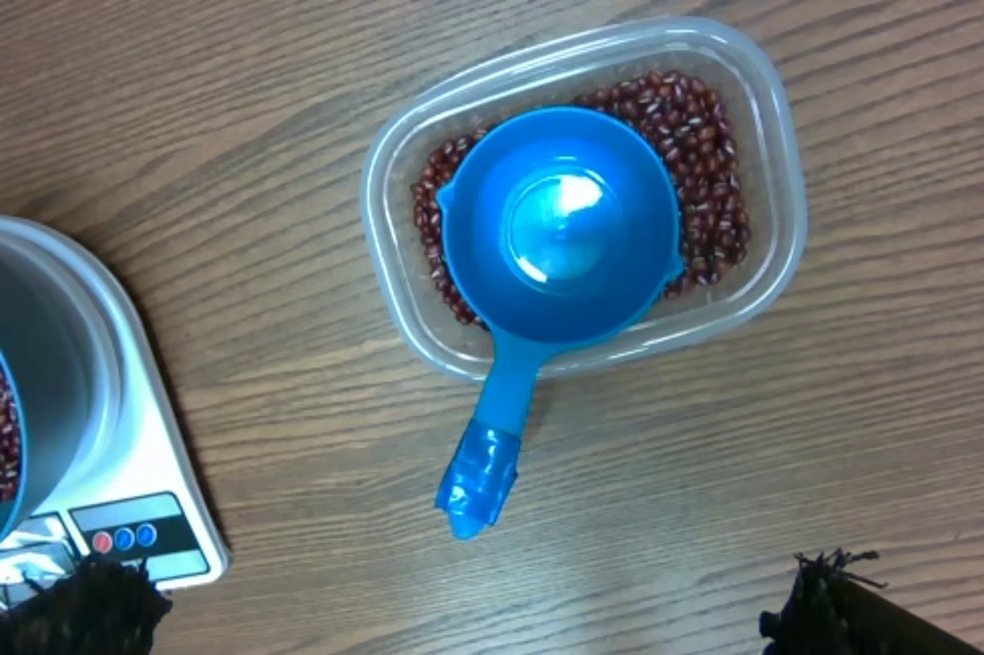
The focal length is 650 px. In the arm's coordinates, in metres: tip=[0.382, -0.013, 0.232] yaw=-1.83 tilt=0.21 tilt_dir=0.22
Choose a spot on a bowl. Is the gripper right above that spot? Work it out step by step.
Bowl: pixel (533, 79)
Where the gripper would land: (516, 351)
Offset right in the image: about 0.002 m
Offset up in the image: about 0.100 m
Image right, in the arm's axes = (cos(yaw), sin(yaw)) = (cos(-1.83), sin(-1.83)) = (-0.256, -0.967)
Image up, in the arm's axes = (-sin(yaw), cos(yaw)) = (0.967, -0.256)
Move = offset right * image right + offset up * image up = 0.002 * (-0.256, -0.967) + 0.100 * (0.967, -0.256) = (0.096, -0.028) m
Target = tip + move = (0.382, -0.013) + (0.096, -0.028) = (0.478, -0.041) m
Distance to move = sqrt(0.096^2 + (-0.028)^2) = 0.100 m
Lined up (within 0.02 m)? 0.100 >= 0.02, so no
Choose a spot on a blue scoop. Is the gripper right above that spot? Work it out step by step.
Blue scoop: pixel (561, 203)
Where the gripper would land: (516, 351)
Offset right in the image: about 0.015 m
Offset up in the image: about 0.056 m
Image right, in the arm's axes = (cos(yaw), sin(yaw)) = (cos(-1.83), sin(-1.83)) = (-0.256, -0.967)
Image up, in the arm's axes = (-sin(yaw), cos(yaw)) = (0.967, -0.256)
Move = offset right * image right + offset up * image up = 0.015 * (-0.256, -0.967) + 0.056 * (0.967, -0.256) = (0.050, -0.029) m
Target = tip + move = (0.382, -0.013) + (0.050, -0.029) = (0.432, -0.042) m
Distance to move = sqrt(0.050^2 + (-0.029)^2) = 0.058 m
Lined up (within 0.02 m)? 0.058 >= 0.02, so no
